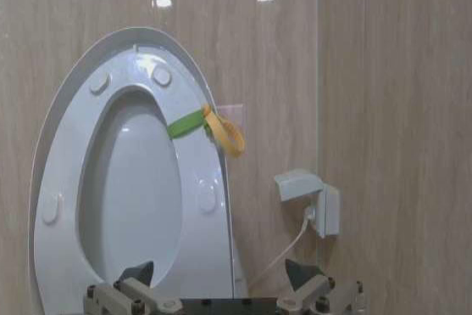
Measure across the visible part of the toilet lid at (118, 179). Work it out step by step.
Physical span: about 38.3 cm
Opposite edges: (31, 187), (225, 170)
Span in pixels = sqrt((225 - 31)^2 + (187 - 170)^2) = 195 px
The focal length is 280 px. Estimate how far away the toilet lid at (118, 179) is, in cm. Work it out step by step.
Depth = focal length * physical span / span in pixels = 280 * 38.3 / 195 = 55.0 cm
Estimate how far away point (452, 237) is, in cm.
38.5
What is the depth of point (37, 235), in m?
0.520
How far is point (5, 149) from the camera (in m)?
0.880
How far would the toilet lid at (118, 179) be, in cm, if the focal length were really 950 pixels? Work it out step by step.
Depth = focal length * physical span / span in pixels = 950 * 38.3 / 195 = 186.6 cm
